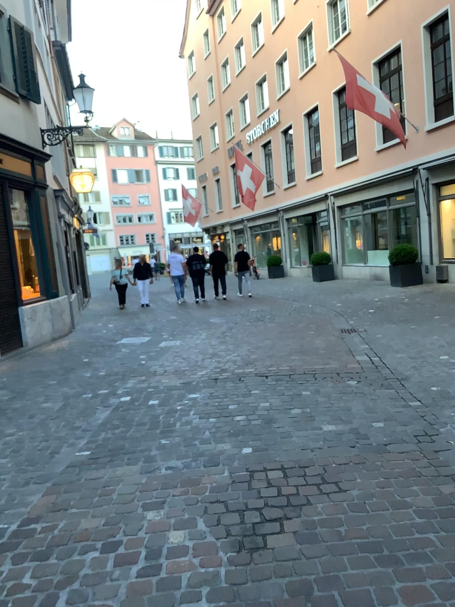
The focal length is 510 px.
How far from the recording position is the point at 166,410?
4398mm

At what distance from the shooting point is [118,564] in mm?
2199

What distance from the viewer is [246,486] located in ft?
9.22

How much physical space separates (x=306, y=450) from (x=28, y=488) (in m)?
1.73

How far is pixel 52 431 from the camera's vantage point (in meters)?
4.12

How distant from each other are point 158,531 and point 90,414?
7.28 ft

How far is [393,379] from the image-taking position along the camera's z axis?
4.74 metres

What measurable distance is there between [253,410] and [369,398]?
987mm

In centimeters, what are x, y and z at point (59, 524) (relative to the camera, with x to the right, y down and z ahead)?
(-86, 117, 262)

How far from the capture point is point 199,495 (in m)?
2.75

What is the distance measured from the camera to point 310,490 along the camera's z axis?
270 centimetres

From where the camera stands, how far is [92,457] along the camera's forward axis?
3.48 m

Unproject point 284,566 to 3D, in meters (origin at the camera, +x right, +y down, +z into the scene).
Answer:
(0.24, 1.10, 2.07)

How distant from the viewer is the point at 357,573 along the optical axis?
199cm

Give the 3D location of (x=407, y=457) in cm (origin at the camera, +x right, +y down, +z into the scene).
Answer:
(108, 96, 304)
